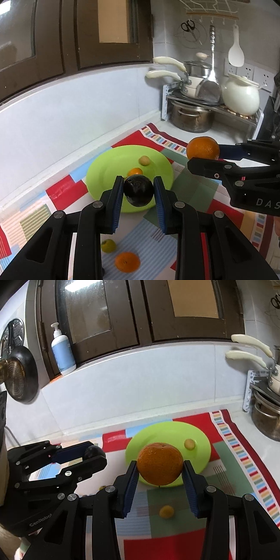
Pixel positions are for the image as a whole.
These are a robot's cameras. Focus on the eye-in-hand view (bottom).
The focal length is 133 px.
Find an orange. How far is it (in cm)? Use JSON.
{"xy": [160, 463], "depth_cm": 9.7}
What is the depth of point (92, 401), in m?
0.375
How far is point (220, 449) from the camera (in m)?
0.325
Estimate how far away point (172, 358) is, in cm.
33.1
